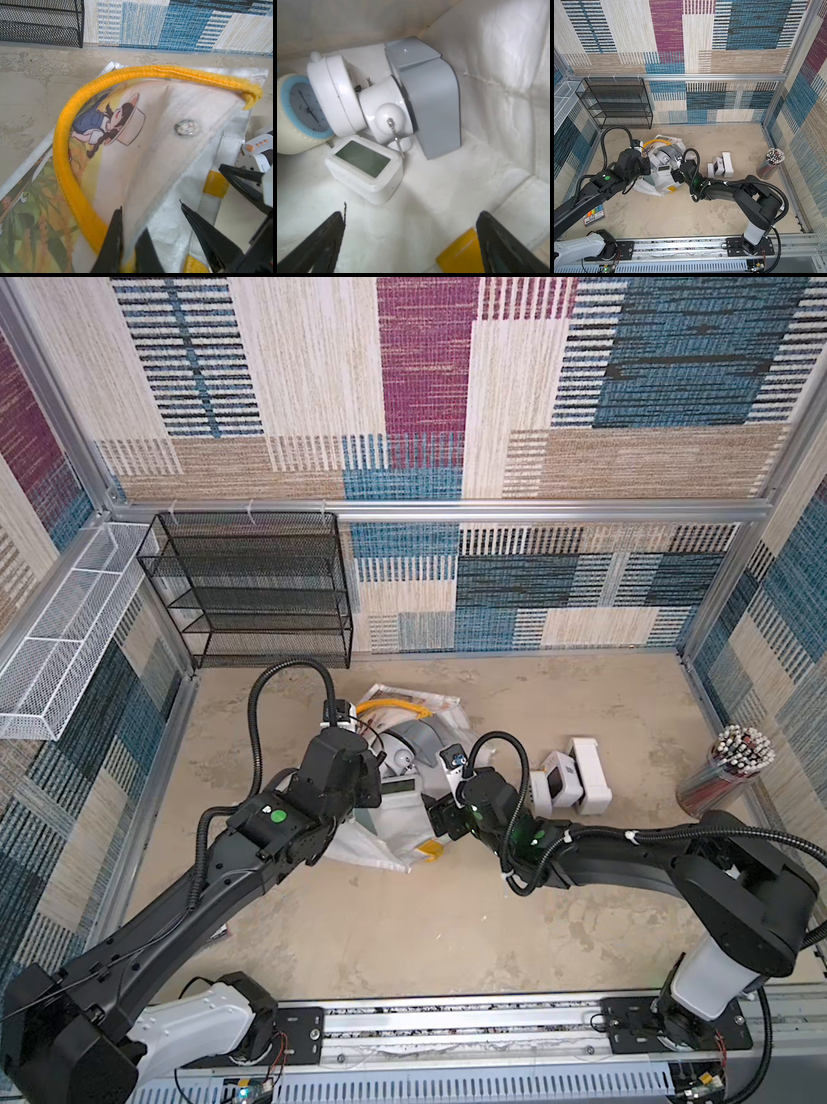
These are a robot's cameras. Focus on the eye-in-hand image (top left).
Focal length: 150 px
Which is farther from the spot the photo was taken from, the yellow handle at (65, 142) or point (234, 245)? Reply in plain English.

Point (234, 245) is the more distant one.

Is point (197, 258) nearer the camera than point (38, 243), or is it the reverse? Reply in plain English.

Point (38, 243) sits closer.

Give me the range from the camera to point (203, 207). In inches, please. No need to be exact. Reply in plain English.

It's 11 in away.

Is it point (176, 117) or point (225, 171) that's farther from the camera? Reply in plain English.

Probably point (225, 171).

